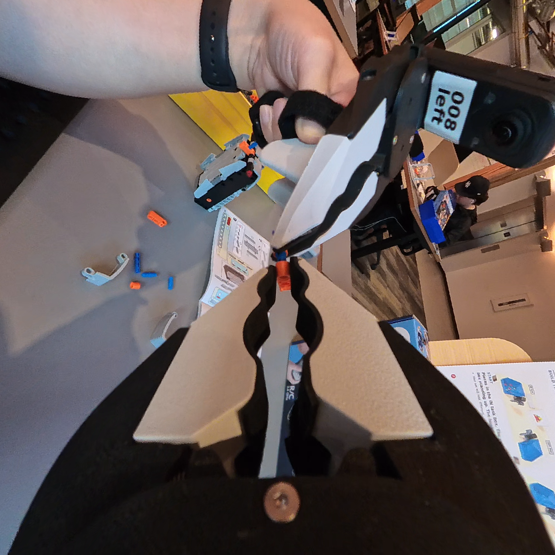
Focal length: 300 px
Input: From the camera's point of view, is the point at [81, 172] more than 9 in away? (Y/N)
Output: Y
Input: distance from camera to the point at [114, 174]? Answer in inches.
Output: Approx. 14.6 in
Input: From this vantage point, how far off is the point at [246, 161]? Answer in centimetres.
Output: Approx. 41.0 cm
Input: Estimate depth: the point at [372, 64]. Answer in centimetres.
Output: Approx. 16.4 cm
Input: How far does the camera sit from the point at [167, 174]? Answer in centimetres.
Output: Approx. 43.5 cm
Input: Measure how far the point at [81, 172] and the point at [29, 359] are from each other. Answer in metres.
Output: Approx. 0.199 m
